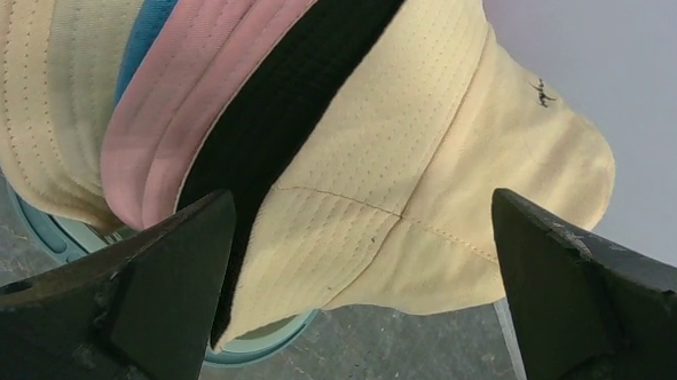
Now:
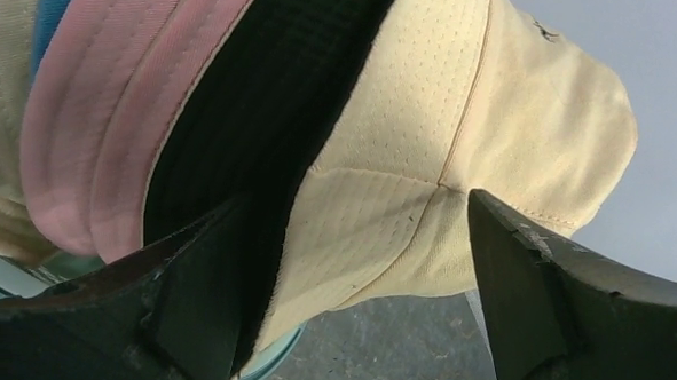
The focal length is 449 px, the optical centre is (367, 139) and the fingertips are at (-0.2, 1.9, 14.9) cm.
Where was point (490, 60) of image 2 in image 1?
[466, 118]
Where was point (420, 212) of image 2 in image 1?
[382, 236]
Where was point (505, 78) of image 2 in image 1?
[479, 135]
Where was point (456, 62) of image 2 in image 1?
[427, 118]
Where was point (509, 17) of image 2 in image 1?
[498, 82]
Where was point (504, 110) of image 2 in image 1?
[473, 163]
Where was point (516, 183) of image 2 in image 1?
[475, 227]
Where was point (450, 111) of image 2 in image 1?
[417, 158]
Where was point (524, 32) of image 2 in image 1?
[512, 96]
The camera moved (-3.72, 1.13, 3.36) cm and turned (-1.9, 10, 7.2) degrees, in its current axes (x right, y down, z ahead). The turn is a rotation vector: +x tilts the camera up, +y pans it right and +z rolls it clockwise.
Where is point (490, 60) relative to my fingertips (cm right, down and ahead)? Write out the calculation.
Same point in image 1: (466, 118)
Lens distortion: small
Without the rotation = (466, 118) rotated by (1.9, -10, -7.2) degrees = (382, 97)
Shift in x = 382 − 490 = -108 px
Pixels from centre = 382 − 367 = 15 px
Depth = (focal length × move right − pixels from centre × move ahead) ÷ shift = (449 × (-3.72) − 15 × 3.36) ÷ (-108) = (-1670.28 − 50.4) ÷ (-108) = -1720.68 ÷ (-108) = 15.9 cm
Right of the camera = (x − centre x) × depth ÷ focal length = (490 − 367) × 15.9 ÷ 449 = 4.4 cm
Down from the camera = (y − centre y) × depth ÷ focal length = (60 − 139) × 15.9 ÷ 449 = -2.8 cm
Offset = (right, down, depth) − fingertips = (4.4, -2.8, 15.9) − (-0.2, 1.9, 14.9) = (4.6, -4.7, 1.0) cm
Is that point where the fingertips would close? no
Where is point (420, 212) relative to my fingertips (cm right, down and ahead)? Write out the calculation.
Same point in image 1: (382, 236)
Lens distortion: small
Without the rotation = (382, 236) rotated by (1.9, -10, -7.2) degrees = (315, 223)
Shift in x = 315 − 420 = -105 px
Pixels from centre = 315 − 367 = -52 px
Depth = (focal length × move right − pixels from centre × move ahead) ÷ shift = (449 × (-3.72) − (-52) × 3.36) ÷ (-105) = (-1670.28 − (-174.72)) ÷ (-105) = -1495.56 ÷ (-105) = 14.2 cm
Right of the camera = (x − centre x) × depth ÷ focal length = (420 − 367) × 14.2 ÷ 449 = 1.7 cm
Down from the camera = (y − centre y) × depth ÷ focal length = (212 − 139) × 14.2 ÷ 449 = 2.3 cm
Offset = (right, down, depth) − fingertips = (1.7, 2.3, 14.2) − (-0.2, 1.9, 14.9) = (1.9, 0.4, -0.7) cm
Is that point where the fingertips would close? yes
